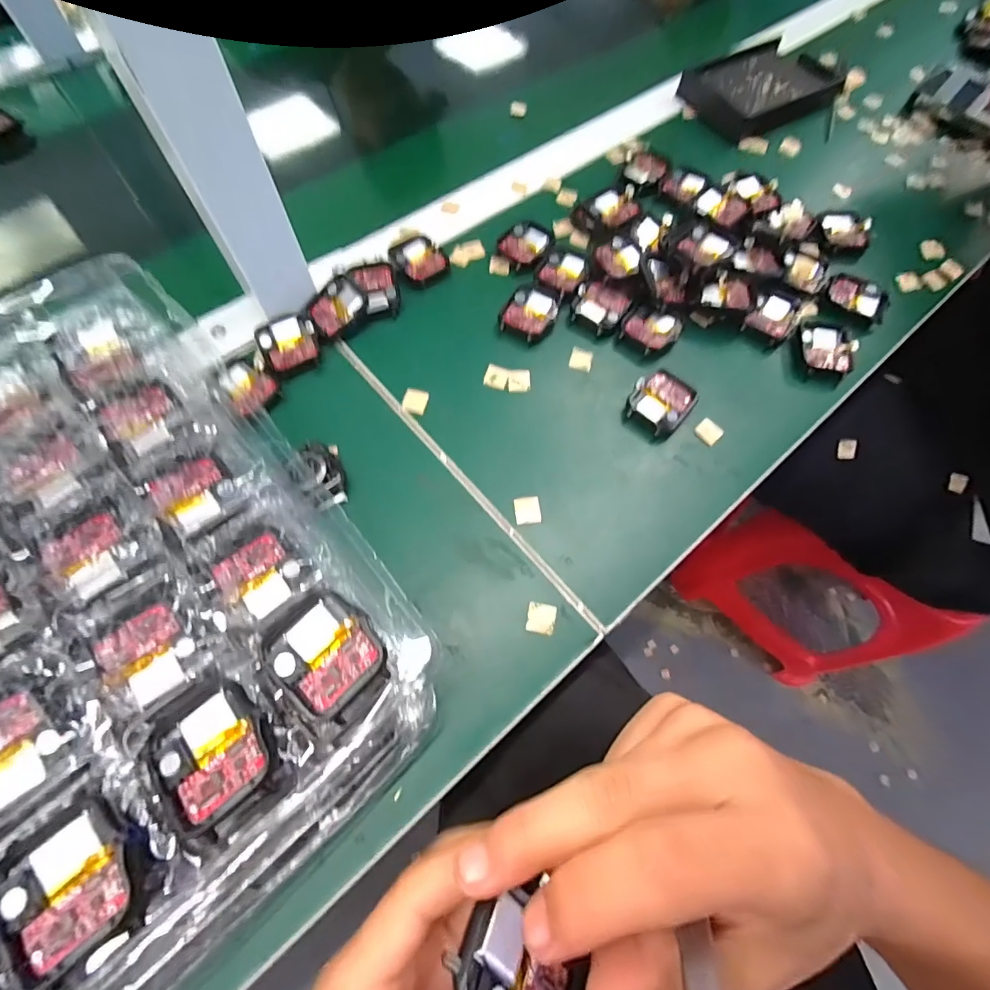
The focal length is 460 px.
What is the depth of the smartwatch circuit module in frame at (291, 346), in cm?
32.0
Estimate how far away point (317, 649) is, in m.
0.178
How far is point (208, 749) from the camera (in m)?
0.167
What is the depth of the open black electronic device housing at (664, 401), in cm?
31.2
